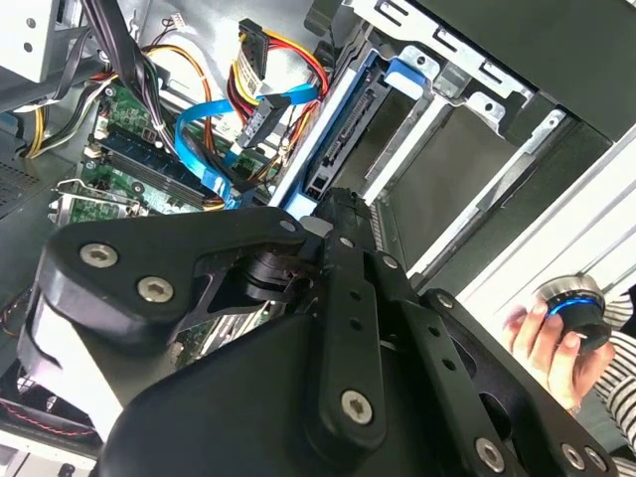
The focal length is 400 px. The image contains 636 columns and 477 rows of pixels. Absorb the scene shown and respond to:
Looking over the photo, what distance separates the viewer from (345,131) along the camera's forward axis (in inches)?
7.19

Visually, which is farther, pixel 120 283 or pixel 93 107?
pixel 93 107

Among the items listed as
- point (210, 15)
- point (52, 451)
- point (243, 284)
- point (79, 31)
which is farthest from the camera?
point (52, 451)

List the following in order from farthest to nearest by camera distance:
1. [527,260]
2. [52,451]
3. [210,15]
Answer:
[527,260]
[52,451]
[210,15]

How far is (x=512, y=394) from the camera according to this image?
0.095 m

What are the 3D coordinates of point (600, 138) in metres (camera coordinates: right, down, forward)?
(0.114, -0.039, 0.155)

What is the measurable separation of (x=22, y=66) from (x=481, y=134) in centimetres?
23.8

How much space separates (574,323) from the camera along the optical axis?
37.8 centimetres

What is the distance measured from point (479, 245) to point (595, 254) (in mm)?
291

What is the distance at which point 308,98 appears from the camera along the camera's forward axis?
22.8 centimetres

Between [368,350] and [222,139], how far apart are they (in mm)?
261

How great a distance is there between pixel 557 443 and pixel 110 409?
8.5 centimetres

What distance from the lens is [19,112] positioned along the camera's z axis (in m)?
0.332

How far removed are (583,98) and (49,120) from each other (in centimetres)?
38.0

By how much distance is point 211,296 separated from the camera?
98 millimetres

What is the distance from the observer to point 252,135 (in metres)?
0.154

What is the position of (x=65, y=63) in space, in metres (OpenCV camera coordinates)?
(-0.151, -0.105, 0.234)

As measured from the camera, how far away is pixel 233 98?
0.555 ft

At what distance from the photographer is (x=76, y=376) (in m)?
0.067

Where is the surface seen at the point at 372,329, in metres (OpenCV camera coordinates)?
(0.012, 0.019, 0.083)

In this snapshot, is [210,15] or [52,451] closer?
[210,15]

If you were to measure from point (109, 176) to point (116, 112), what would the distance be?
61 millimetres

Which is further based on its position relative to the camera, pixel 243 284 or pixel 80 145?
pixel 80 145
